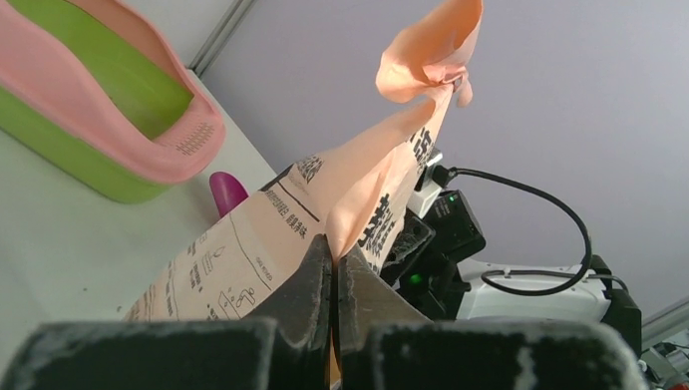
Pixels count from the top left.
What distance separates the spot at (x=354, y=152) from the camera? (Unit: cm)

Around 13.3 cm

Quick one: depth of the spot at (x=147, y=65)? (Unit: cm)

Around 72.0 cm

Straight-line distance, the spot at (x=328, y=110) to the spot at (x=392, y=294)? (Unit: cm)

Around 86.9 cm

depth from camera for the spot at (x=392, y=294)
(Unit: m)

Around 0.092 m

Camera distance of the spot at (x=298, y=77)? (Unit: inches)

Around 37.3 in

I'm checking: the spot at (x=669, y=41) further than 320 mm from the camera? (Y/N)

Y

